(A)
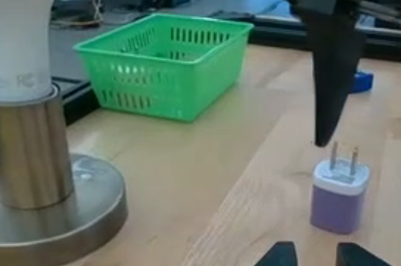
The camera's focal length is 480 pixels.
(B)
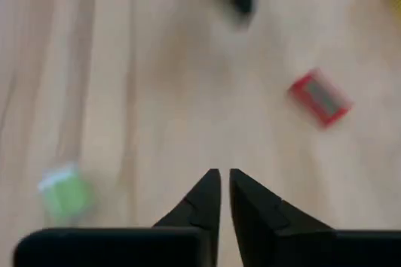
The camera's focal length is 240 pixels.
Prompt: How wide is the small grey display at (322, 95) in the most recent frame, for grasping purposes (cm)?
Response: My estimate is 6.3 cm.

